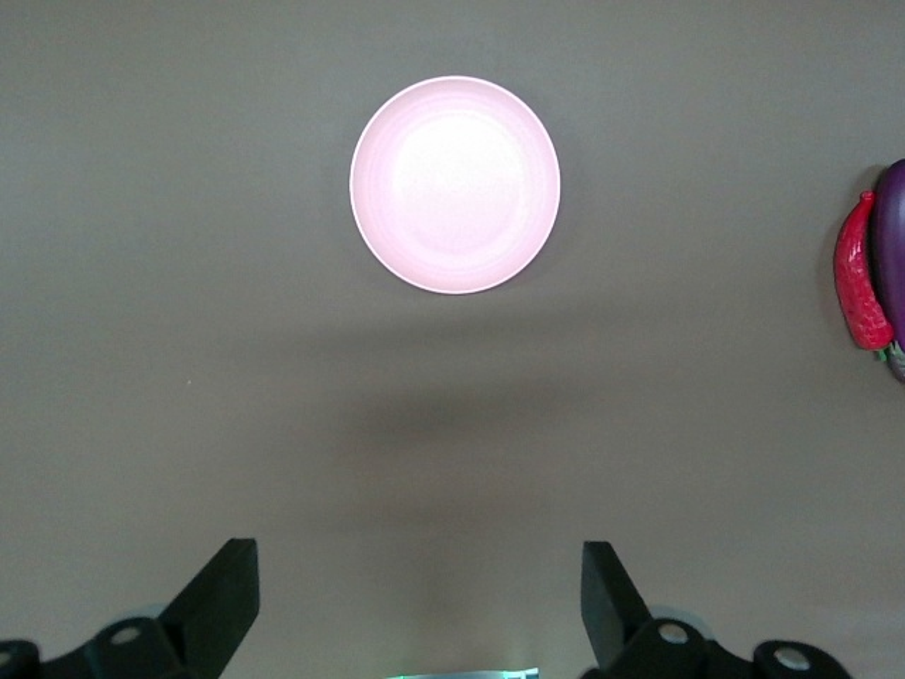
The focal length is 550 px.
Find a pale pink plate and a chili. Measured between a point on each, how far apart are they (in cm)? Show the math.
Pale pink plate: at (456, 186), depth ≈ 52.7 cm
Chili: at (859, 275), depth ≈ 54.2 cm
Gap in the image plane ≈ 41.1 cm
Depth gap = 54.2 − 52.7 = 1.5 cm
Distance = √(gap in the image plane² + depth gap²) = √(41.1² + 1.5²) = 41.1 cm
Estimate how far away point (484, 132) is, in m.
0.515
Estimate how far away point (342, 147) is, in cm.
52.6
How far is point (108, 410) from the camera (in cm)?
58.5
